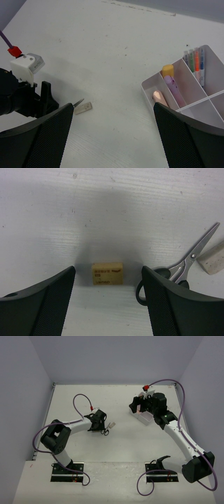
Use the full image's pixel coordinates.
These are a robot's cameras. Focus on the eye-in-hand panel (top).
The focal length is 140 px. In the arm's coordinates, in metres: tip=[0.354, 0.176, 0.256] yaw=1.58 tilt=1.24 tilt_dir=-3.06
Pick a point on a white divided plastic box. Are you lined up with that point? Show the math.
White divided plastic box: at (201, 100)
Going straight down, the gripper lands at: (132, 123)
Offset right in the picture ~ 0.140 m
Offset up in the picture ~ 0.029 m
Picture right, in the arm's axes = (cos(yaw), sin(yaw)) = (cos(1.58), sin(1.58)) = (-0.009, 1.000)
Picture up, in the arm's axes = (-sin(yaw), cos(yaw)) = (-1.000, -0.009)
Move = offset right * picture right + offset up * picture up = 0.140 * (-0.009, 1.000) + 0.029 * (-1.000, -0.009) = (-0.030, 0.140) m
Target = tip + move = (0.354, 0.176) + (-0.030, 0.140) = (0.324, 0.316) m
Length of the move = sqrt((-0.030)**2 + 0.140**2) = 0.143 m
Lined up (within 0.02 m)? 0.143 >= 0.02, so no
